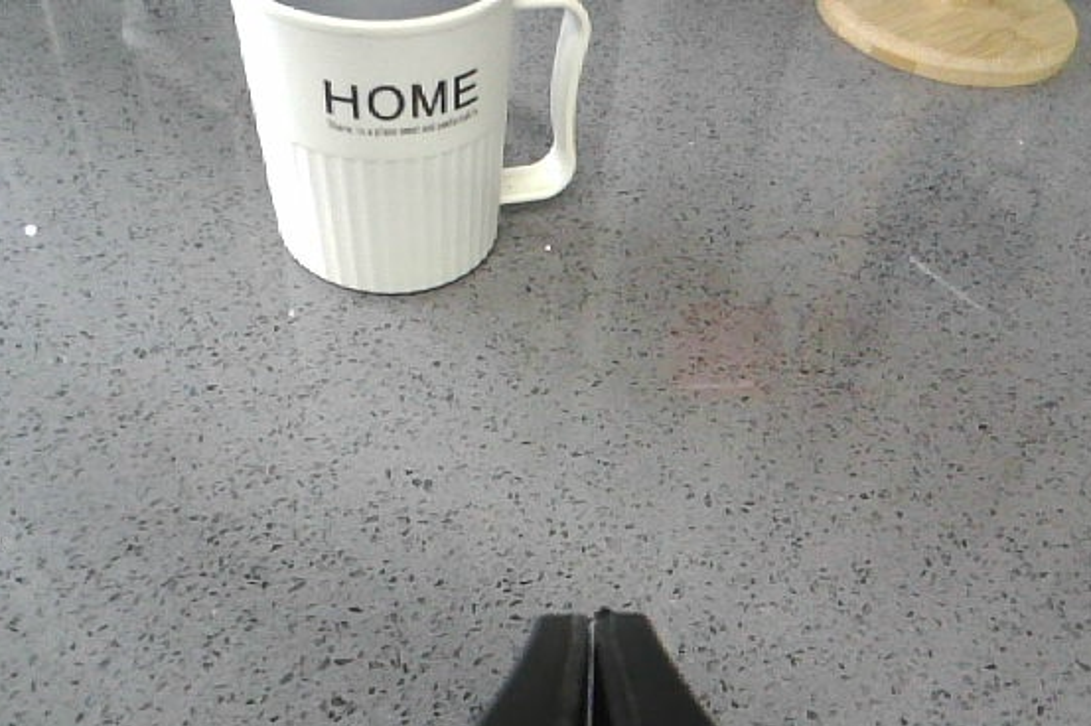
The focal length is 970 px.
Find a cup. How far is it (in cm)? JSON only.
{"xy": [381, 113], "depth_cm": 27.7}
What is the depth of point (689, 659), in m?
0.25
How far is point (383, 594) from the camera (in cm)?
25.5
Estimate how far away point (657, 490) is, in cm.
28.9
